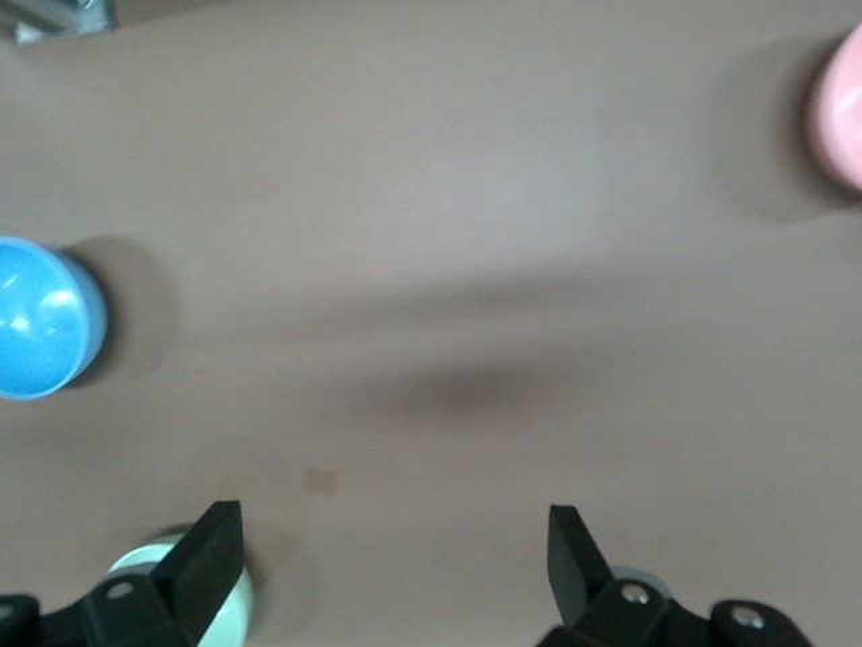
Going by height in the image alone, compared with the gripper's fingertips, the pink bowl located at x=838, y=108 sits higher.
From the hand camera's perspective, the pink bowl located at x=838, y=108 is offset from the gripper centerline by 7 inches up.
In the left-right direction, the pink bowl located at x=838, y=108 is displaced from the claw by 12 inches right.
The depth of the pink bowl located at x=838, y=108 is 15 inches.
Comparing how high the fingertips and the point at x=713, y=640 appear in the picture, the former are higher.
